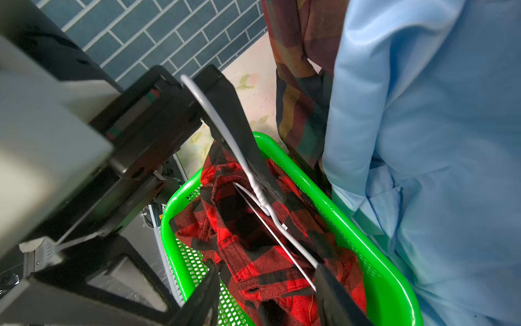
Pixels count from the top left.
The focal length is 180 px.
how far is the plaid shirt located at (218, 225) in front of gripper along the direction its pointing
A rough figure will do.
=> 0.14m
Is the plaid shirt located at (218, 225) to the gripper's left or to its right?
=> left
